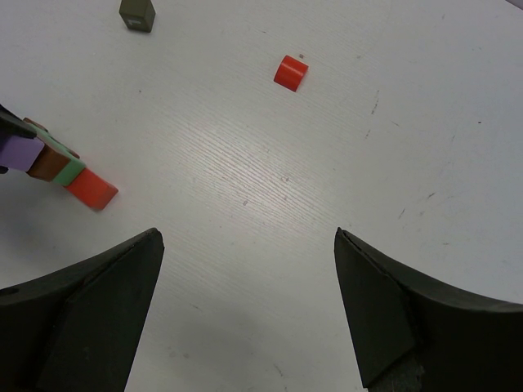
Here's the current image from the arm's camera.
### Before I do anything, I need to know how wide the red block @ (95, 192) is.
4.1 centimetres.

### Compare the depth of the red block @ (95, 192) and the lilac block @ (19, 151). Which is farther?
The red block.

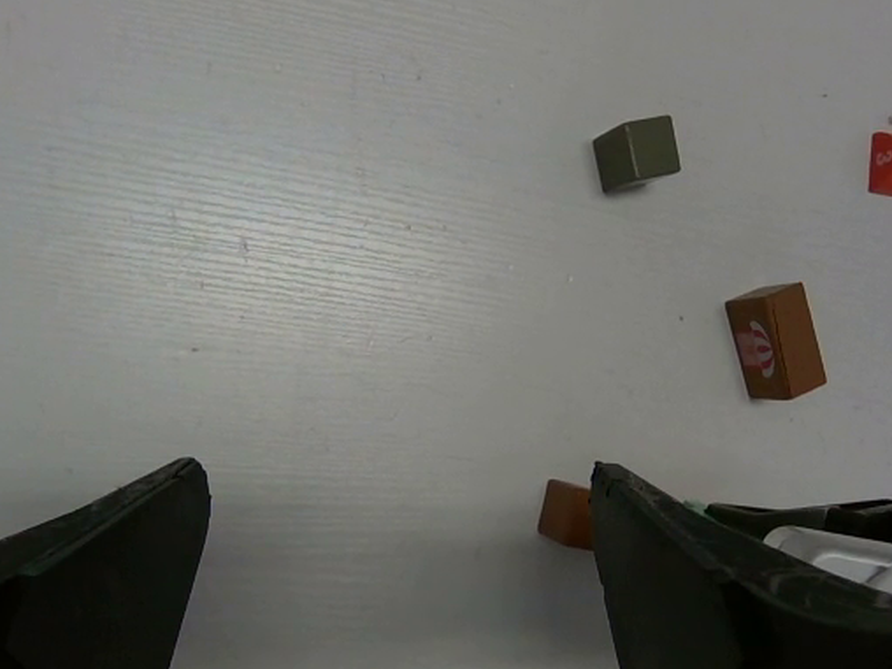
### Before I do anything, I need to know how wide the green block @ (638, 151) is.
3.8 centimetres.

